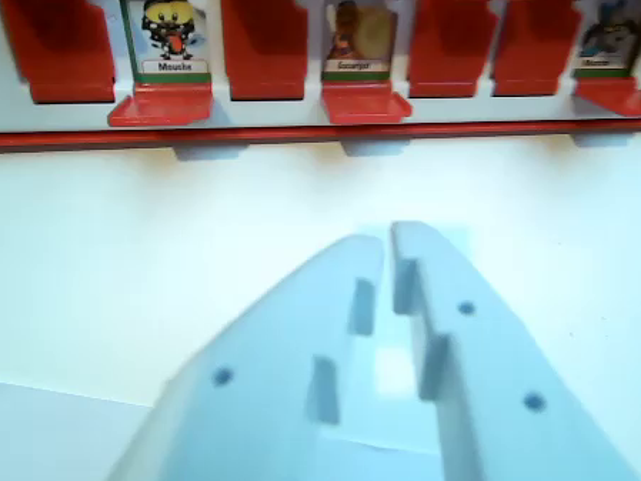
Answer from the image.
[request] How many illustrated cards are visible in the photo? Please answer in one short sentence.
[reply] There are three illustrated cards visible.
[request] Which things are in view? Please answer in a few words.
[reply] Board game with picture cards, white surface, gripper
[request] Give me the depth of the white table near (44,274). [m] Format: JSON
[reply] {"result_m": 0.174}
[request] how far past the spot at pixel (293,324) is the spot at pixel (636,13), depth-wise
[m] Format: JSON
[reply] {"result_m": 0.085}
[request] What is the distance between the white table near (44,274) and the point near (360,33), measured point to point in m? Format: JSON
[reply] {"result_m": 0.135}
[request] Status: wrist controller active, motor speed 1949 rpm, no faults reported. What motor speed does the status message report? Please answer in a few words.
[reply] 1949 rpm
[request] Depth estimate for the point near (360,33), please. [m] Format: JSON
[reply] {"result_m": 0.161}
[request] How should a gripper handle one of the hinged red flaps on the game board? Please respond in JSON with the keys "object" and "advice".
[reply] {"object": "hinged red flap", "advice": "Push it gently along its hinge direction and avoid applying excessive force."}
